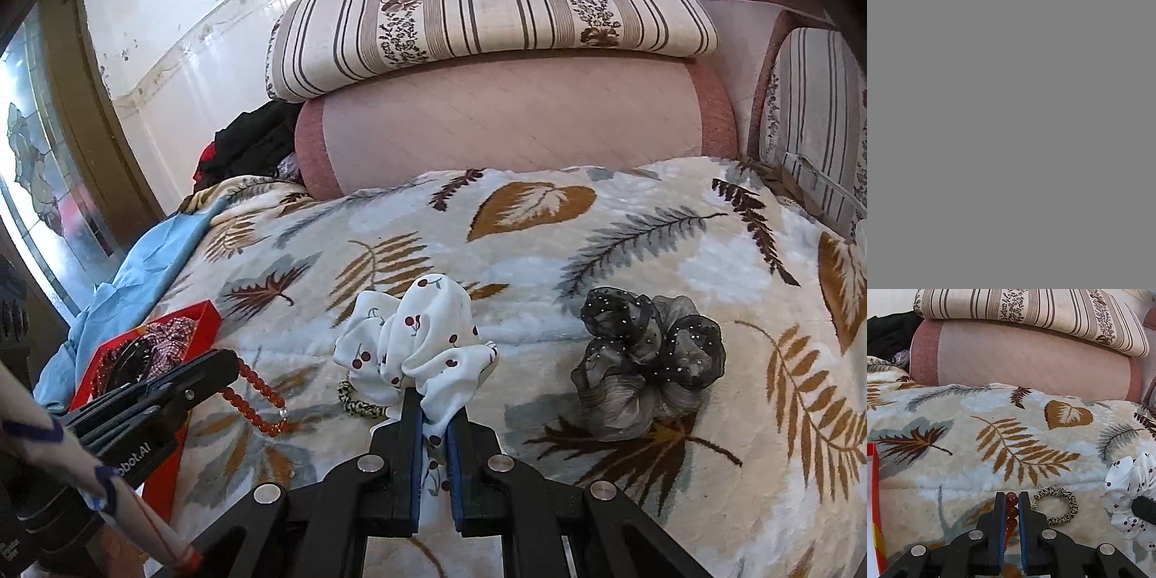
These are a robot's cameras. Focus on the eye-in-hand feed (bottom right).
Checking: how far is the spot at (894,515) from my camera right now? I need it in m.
0.157 m

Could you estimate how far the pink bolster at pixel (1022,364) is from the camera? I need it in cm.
48.8 cm

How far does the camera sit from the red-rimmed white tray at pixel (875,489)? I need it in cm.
15.8 cm

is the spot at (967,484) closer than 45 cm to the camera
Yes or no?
yes

